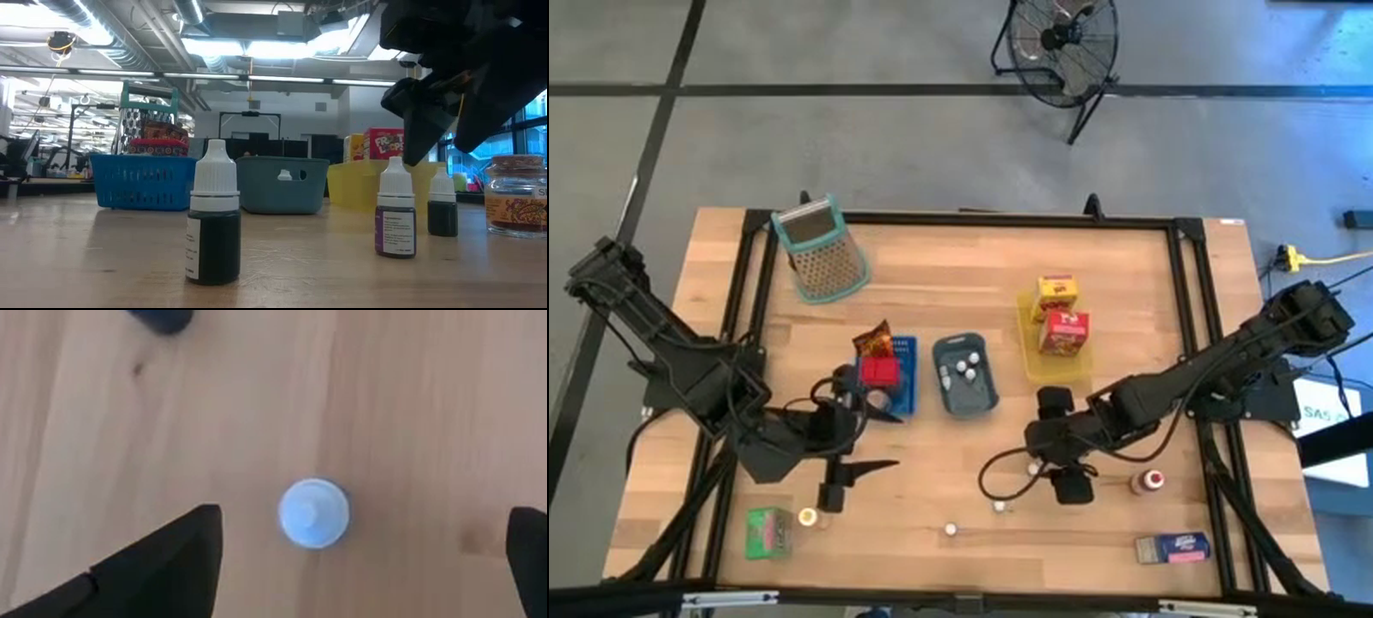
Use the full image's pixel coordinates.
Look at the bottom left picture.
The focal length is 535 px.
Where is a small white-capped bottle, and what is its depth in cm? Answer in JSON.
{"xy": [313, 512], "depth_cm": 12.7}
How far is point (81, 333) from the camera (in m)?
0.18
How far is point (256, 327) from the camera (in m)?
0.18
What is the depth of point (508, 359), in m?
0.17
